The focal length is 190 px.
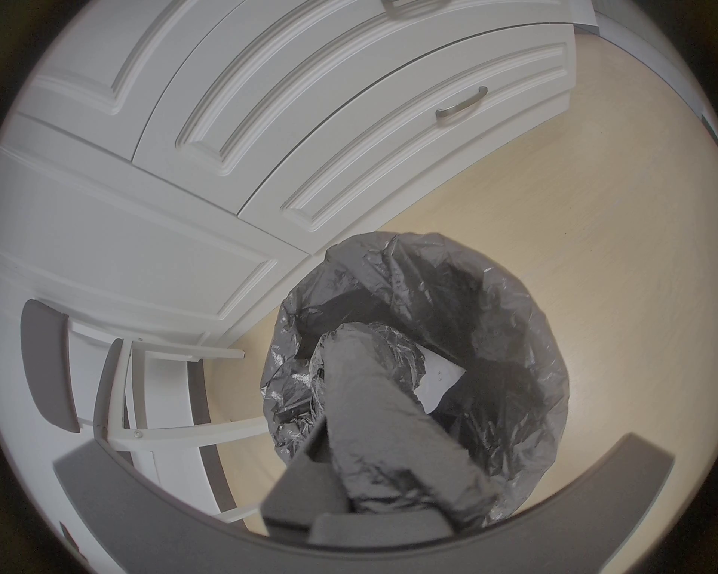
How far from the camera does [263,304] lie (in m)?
0.527

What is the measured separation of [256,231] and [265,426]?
0.379 meters

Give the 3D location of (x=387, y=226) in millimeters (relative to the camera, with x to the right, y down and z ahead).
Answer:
(64, -140, 431)

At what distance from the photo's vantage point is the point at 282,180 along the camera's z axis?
25.7cm

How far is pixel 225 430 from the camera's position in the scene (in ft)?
0.816

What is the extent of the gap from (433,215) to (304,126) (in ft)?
0.966

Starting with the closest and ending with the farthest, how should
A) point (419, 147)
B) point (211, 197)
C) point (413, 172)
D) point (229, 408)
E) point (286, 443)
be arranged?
point (286, 443) → point (211, 197) → point (419, 147) → point (413, 172) → point (229, 408)

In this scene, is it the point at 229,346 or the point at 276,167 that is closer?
the point at 276,167

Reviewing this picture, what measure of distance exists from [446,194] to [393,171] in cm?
14.3

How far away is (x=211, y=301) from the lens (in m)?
0.419

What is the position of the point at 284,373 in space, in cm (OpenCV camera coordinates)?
(-7.4, 8.5, 17.5)

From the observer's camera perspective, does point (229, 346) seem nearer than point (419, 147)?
No

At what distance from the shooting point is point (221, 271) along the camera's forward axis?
35.8cm

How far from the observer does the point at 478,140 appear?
0.292m

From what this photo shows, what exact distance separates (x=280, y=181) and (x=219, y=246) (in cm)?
17.0

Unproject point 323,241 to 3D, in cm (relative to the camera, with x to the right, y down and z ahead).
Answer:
(-7.5, -9.7, 40.1)

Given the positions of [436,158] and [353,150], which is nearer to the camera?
[353,150]

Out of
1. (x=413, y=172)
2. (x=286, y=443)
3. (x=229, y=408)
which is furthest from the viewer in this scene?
(x=229, y=408)

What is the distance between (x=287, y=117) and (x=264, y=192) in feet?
0.382

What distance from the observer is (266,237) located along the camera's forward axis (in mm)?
335

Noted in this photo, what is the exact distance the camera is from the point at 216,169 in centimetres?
19.9

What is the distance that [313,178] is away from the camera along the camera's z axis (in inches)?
10.78

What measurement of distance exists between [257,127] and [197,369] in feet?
3.829
